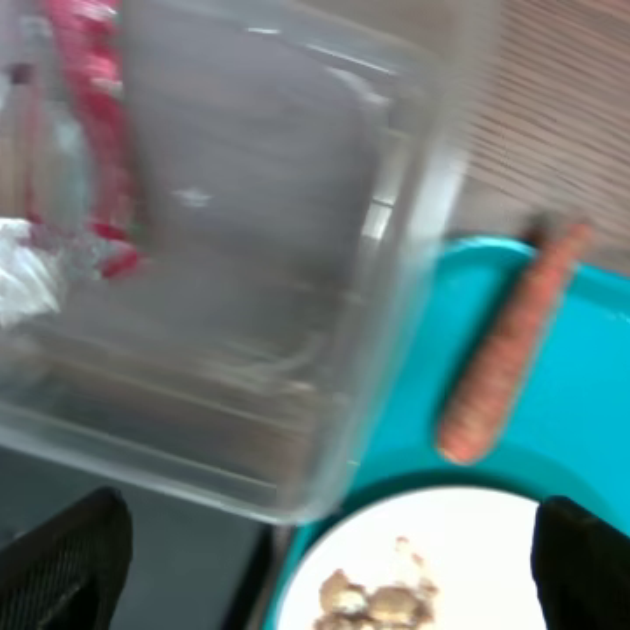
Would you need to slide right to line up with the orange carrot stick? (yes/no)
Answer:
Yes.
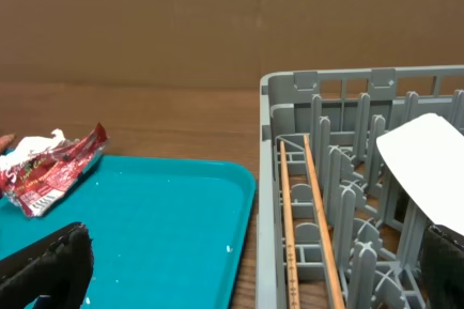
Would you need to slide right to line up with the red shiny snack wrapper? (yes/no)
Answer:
No.
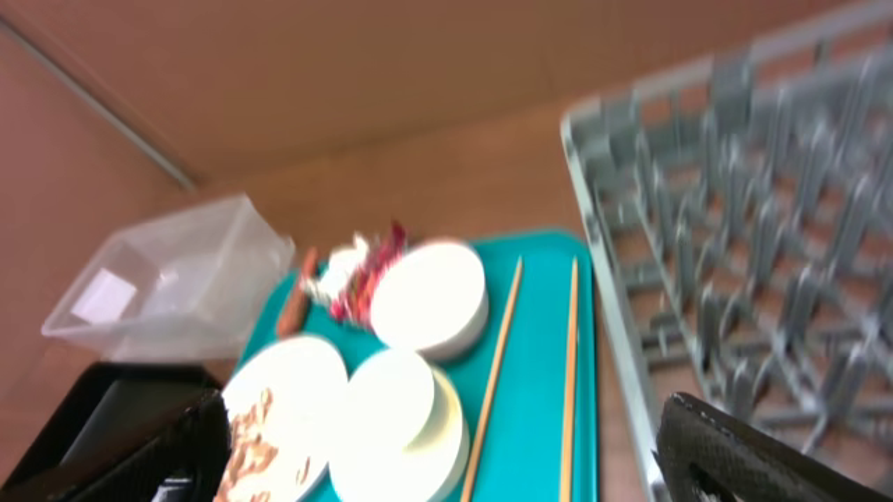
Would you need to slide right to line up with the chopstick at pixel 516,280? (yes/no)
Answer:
Yes.
